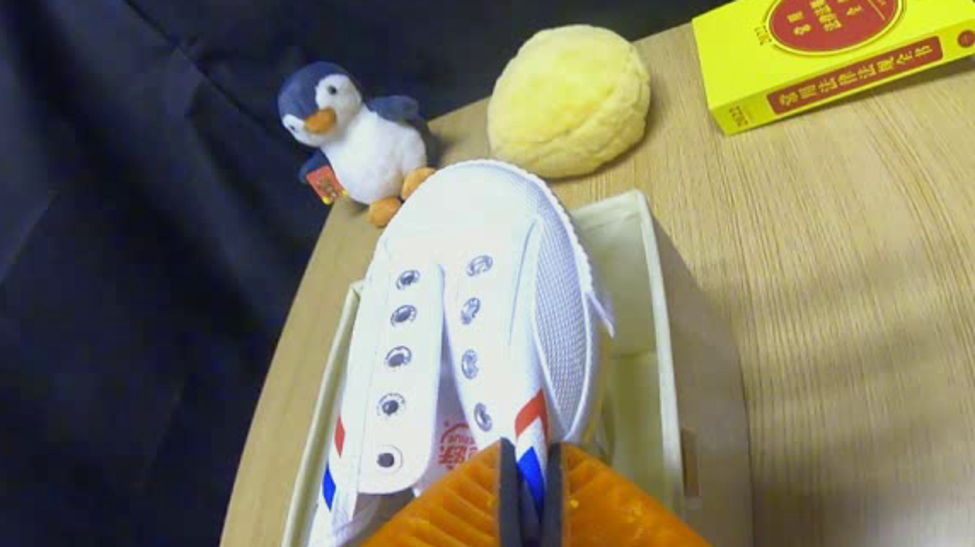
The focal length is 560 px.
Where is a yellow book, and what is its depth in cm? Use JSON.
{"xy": [871, 19], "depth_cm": 39.9}
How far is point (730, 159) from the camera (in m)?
0.47
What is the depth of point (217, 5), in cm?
78.0
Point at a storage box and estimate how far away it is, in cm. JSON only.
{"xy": [667, 428], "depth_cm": 17.0}
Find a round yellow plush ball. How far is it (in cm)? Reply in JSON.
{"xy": [568, 104], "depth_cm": 47.5}
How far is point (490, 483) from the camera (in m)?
0.12
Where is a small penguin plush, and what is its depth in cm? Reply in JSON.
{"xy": [363, 133], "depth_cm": 61.8}
